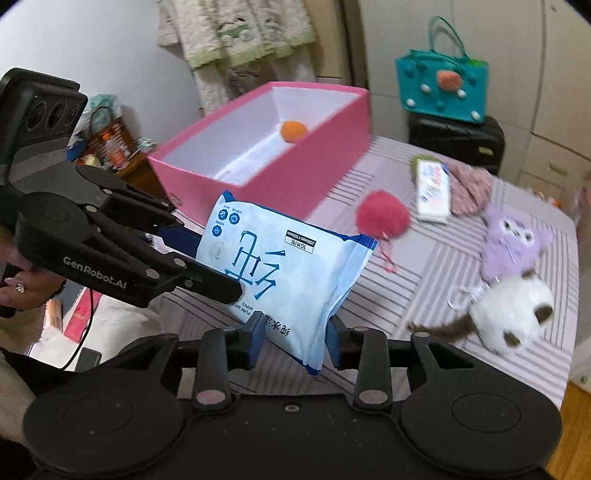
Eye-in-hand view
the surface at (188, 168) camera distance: 0.39 m.
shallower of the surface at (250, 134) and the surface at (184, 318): The surface at (184, 318).
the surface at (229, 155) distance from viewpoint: 0.45 m.
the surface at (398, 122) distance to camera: 0.98 m.
